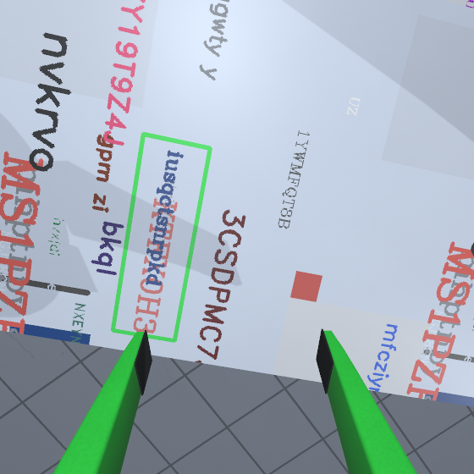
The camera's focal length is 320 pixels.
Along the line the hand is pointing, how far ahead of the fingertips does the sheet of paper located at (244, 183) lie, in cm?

4.6 cm.

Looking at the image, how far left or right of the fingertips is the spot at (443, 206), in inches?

Right by 3.6 in.

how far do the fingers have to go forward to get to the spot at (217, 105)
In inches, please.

2.2 in.

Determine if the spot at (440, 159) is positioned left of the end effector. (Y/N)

N.

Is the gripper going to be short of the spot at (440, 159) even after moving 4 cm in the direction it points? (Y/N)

Y.

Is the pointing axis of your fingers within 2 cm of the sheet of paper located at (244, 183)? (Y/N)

N.

